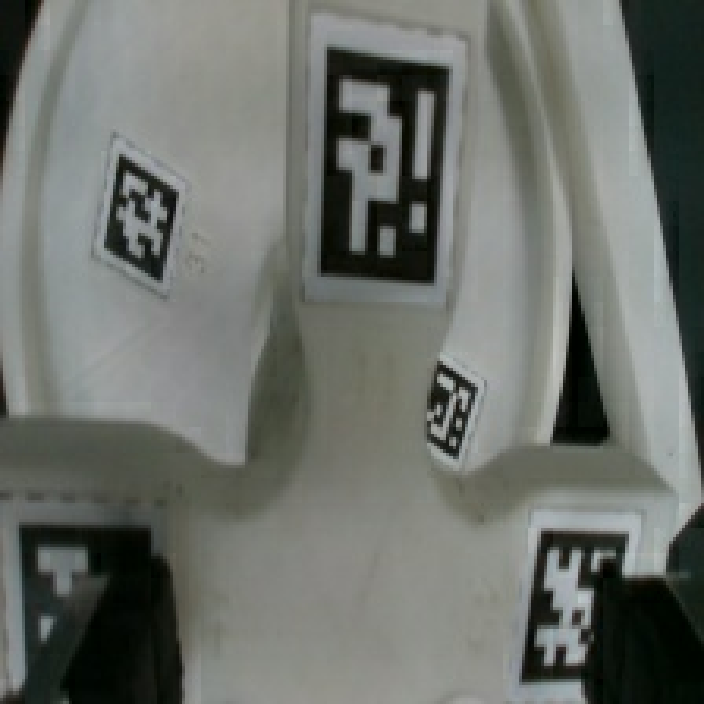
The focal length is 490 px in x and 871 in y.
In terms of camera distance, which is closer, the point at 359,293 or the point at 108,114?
the point at 359,293

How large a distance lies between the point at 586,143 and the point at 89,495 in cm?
16.8

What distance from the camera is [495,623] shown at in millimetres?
96

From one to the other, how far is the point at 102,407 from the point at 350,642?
5.42 inches

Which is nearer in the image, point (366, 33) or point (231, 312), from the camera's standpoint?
point (366, 33)

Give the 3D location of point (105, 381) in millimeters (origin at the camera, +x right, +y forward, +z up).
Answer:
(-95, 187, -7)

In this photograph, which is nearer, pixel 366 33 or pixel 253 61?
pixel 366 33

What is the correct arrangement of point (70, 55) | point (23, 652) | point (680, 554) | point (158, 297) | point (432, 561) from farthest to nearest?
1. point (680, 554)
2. point (158, 297)
3. point (70, 55)
4. point (432, 561)
5. point (23, 652)

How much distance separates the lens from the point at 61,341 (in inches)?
7.12

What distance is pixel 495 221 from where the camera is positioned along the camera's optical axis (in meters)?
0.20

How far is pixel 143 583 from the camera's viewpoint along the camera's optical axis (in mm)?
70

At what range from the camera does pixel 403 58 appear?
0.07 meters

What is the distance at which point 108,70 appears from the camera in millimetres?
168

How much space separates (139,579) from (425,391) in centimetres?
4.7

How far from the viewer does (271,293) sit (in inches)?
7.55

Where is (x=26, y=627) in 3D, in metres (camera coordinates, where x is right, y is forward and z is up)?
(-0.046, 0.070, -0.022)

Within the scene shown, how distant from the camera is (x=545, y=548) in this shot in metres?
0.10

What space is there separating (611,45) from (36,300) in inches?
7.98

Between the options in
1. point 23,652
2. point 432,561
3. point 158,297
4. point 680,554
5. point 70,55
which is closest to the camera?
point 23,652

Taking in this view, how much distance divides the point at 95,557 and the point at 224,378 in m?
0.13

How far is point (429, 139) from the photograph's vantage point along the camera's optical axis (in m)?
0.08

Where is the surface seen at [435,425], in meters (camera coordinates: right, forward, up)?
(0.033, 0.210, -0.019)
